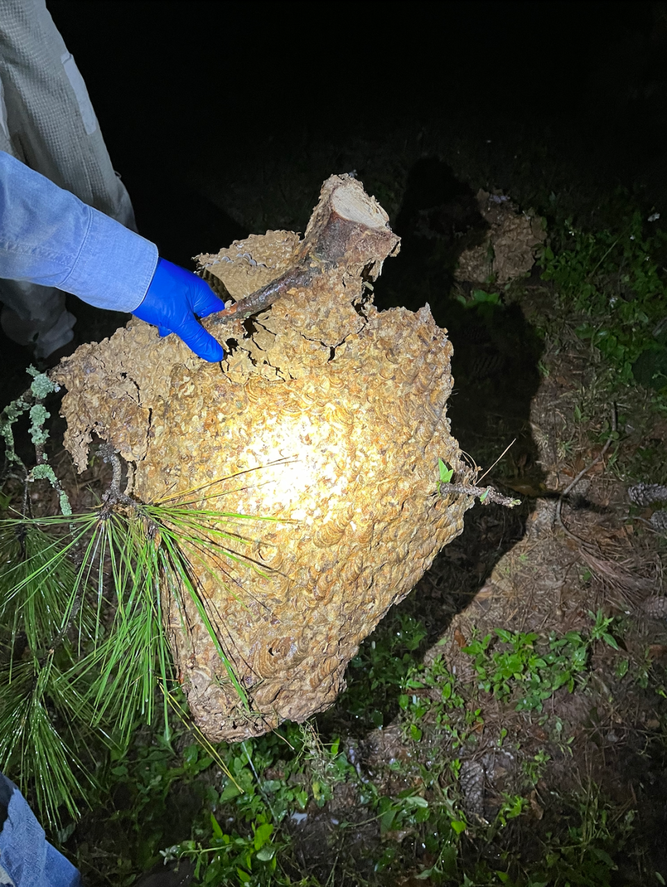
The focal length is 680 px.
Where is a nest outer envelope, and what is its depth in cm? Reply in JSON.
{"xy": [297, 460], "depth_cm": 81.7}
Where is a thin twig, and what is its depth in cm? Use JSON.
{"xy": [579, 478], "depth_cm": 128.7}
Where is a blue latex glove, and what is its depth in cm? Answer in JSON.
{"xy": [182, 308], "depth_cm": 88.6}
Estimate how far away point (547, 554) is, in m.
1.24
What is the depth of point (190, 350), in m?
0.87
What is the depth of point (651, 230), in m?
1.48
